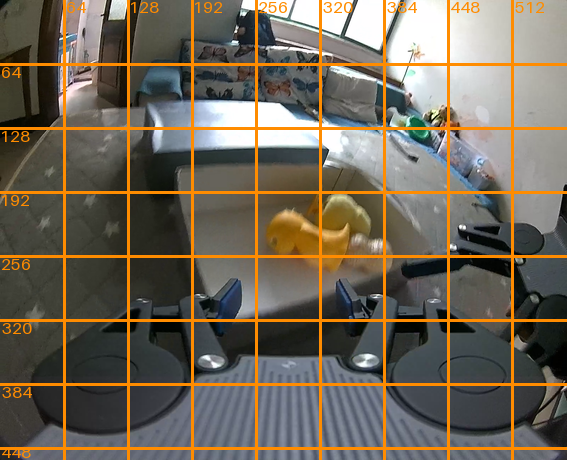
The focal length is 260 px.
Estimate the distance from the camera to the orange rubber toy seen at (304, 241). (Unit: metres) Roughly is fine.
0.30 meters.

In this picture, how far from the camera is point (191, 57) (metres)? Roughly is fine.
1.52 meters.

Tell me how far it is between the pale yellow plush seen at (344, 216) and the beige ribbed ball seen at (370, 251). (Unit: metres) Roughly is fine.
0.06 meters.

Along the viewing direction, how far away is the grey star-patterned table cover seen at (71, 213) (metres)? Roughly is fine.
0.27 meters.

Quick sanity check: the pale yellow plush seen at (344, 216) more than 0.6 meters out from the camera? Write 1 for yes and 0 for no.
0

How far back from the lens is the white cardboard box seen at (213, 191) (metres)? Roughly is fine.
0.32 meters.

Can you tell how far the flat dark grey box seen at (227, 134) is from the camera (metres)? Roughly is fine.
0.37 meters.

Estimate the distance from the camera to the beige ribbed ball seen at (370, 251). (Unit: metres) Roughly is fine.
0.32 meters.

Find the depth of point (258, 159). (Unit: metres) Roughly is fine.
0.38 meters.

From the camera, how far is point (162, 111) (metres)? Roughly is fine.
0.39 meters.

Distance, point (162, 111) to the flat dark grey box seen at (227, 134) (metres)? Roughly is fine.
0.14 meters.

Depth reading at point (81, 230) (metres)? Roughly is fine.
0.26 meters.

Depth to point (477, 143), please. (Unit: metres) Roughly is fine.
2.05 meters.

